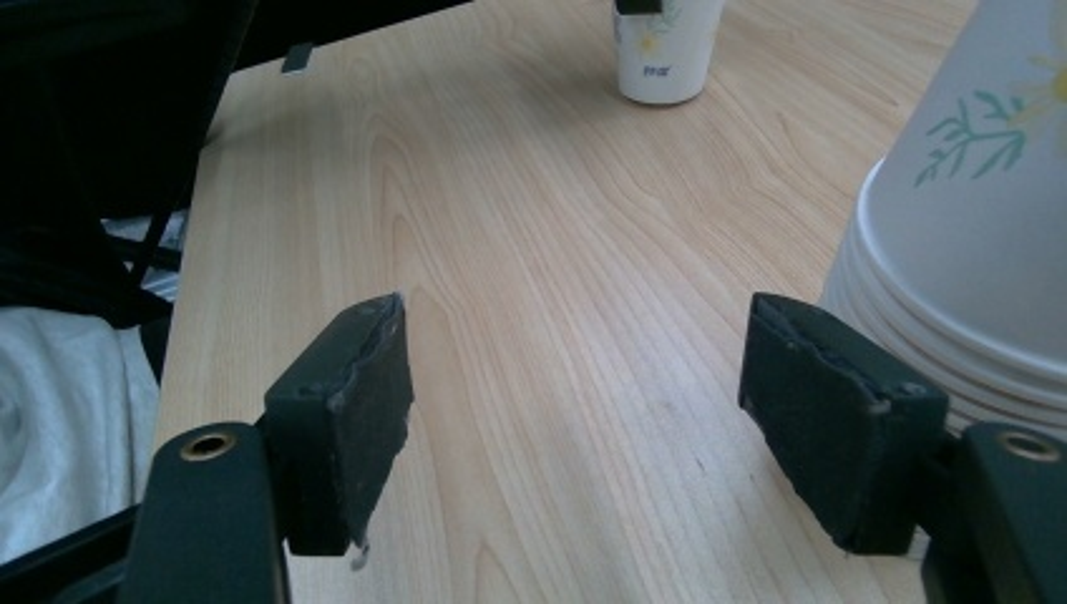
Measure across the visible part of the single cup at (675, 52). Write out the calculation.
Actual span ≈ 5.4 cm
Endpoints: (617, 52), (710, 52)
Apparent span = 710 − 617 = 93 px
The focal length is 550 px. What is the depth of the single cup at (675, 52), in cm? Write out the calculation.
Depth = focal length × actual span ÷ apparent span = 550 × 5.4 ÷ 93 = 31.9 cm
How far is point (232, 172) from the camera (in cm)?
36.4
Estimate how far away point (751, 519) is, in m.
0.18
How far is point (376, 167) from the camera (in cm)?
33.9
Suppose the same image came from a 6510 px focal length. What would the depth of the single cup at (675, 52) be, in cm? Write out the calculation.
Depth = focal length × actual span ÷ apparent span = 6510 × 5.4 ÷ 93 = 378.0 cm
